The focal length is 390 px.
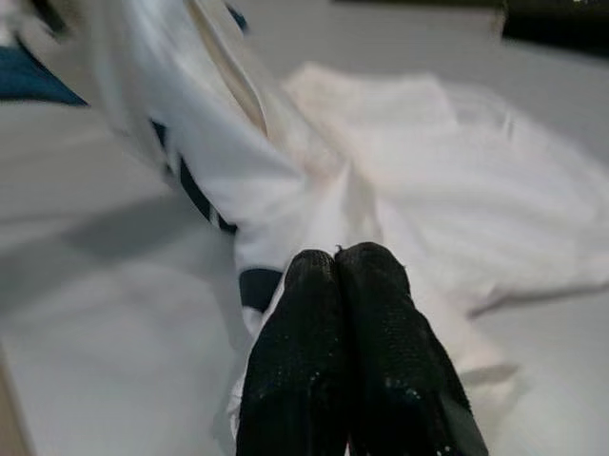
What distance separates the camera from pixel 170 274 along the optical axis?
0.758ft

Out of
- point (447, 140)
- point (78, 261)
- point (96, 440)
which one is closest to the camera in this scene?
point (96, 440)

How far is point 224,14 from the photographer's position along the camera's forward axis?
226mm

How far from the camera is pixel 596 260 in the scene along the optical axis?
231 mm

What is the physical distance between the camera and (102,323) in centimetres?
20.9

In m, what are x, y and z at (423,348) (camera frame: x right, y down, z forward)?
(0.019, 0.019, 0.060)

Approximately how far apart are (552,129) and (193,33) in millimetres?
332

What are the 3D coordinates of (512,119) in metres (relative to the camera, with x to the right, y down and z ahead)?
(0.204, -0.104, 0.377)

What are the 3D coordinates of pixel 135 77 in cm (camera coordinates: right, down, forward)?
(-9.8, -8.6, 22.2)

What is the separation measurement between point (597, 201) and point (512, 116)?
0.138 m

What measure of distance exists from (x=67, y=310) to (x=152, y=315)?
0.051 metres

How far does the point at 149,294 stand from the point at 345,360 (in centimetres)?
18.9

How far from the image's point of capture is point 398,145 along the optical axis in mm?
338

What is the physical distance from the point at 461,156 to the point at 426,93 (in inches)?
4.57

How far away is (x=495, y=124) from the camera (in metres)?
0.368

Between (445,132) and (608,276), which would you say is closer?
(608,276)

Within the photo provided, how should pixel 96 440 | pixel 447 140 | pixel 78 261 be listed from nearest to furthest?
pixel 96 440
pixel 78 261
pixel 447 140

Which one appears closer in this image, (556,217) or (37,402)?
(37,402)

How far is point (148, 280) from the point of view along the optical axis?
9.03 inches

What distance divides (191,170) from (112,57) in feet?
0.259

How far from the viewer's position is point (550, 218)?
0.260 meters

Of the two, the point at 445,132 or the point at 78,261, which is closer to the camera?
the point at 78,261

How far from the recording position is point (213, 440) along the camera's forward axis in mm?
162
